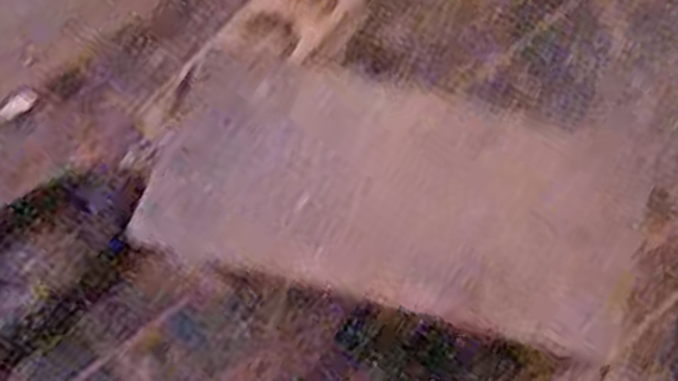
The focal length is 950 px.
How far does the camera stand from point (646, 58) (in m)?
0.631

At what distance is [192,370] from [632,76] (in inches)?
13.45

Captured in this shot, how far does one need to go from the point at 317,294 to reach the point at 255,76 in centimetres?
14.5

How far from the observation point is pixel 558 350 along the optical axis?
0.578 m

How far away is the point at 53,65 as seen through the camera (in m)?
0.669

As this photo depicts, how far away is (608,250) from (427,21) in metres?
0.200

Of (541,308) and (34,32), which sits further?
(34,32)

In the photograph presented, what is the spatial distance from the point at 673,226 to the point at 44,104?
17.05 inches

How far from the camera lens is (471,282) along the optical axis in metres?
0.583

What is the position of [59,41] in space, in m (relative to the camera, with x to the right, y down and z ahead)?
(-0.186, -0.101, 0.661)

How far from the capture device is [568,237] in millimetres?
595

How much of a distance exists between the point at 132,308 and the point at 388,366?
0.154 m

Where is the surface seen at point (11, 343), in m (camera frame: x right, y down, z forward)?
(-0.192, 0.090, 0.605)

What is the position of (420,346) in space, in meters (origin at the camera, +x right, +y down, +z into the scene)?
(0.050, 0.094, 0.576)

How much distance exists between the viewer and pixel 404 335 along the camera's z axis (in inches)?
22.66

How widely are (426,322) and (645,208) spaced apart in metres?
0.161

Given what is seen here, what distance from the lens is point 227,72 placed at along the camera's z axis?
0.611 meters

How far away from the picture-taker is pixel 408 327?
22.66 inches

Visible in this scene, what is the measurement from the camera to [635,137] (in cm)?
61.2
